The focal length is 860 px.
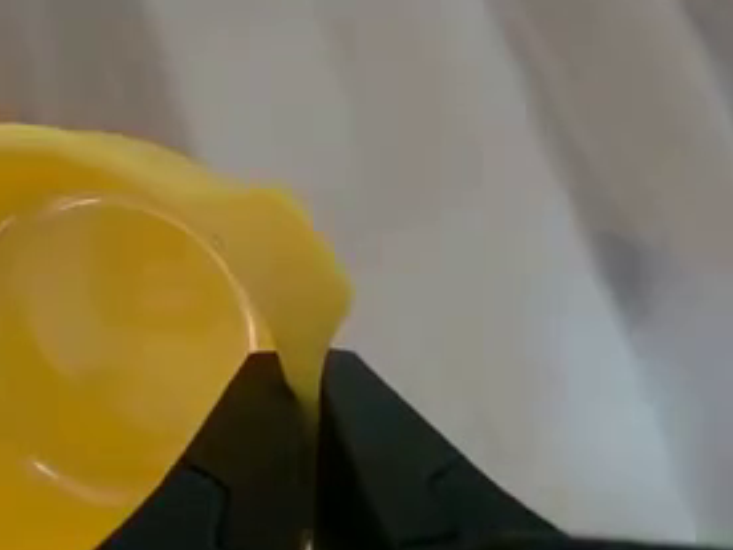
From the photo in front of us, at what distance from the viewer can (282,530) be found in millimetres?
65

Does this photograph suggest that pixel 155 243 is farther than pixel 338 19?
No

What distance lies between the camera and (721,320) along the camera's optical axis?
214mm

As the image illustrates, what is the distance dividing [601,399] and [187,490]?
0.159 m

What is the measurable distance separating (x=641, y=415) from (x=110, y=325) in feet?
0.441

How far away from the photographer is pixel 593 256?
21.9 cm

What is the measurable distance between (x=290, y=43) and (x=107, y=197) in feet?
0.434

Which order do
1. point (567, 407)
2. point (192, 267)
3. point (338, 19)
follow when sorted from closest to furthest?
point (192, 267) < point (567, 407) < point (338, 19)

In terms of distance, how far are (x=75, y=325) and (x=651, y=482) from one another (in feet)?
0.461

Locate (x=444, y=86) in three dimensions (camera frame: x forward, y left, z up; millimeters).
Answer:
(232, -19, 49)

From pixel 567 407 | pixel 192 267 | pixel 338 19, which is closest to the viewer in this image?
pixel 192 267

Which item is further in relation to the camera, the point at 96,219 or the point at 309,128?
the point at 309,128

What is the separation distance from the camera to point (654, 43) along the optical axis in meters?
0.230

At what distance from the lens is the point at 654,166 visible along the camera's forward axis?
8.79 inches

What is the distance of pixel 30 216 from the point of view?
0.120 m

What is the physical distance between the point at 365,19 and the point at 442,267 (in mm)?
72

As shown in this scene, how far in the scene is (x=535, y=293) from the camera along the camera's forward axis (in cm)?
21.8

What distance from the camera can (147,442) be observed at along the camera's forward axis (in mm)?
123

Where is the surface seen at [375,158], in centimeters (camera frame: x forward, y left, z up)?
(22.8, -0.1, 3.1)

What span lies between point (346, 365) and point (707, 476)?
0.135 m

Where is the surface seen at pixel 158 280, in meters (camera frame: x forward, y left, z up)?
(0.120, 0.030, -0.001)

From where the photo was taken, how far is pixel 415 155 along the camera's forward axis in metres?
0.228

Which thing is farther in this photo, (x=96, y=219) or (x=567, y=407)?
(x=567, y=407)
